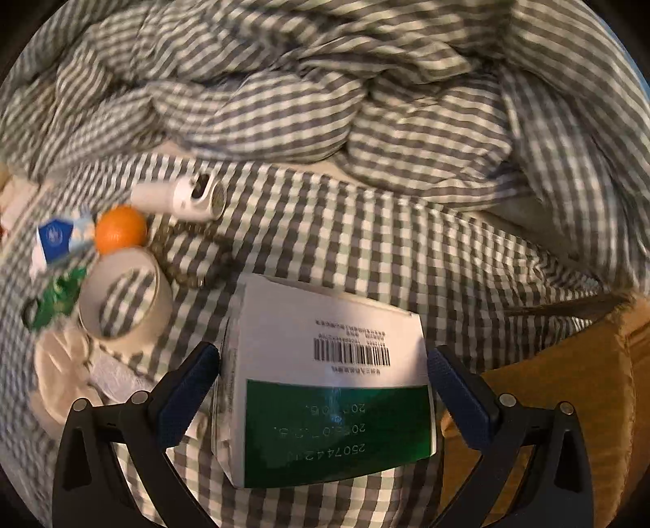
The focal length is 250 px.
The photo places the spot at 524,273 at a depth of 235 millimeters.
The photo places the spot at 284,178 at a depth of 246 millimeters.
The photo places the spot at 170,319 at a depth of 166 millimeters.
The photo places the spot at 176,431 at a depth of 62 millimeters.
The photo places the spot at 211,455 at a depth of 121 millimeters.
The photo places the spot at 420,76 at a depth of 165 millimeters.
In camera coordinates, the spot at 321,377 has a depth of 88 millimeters.
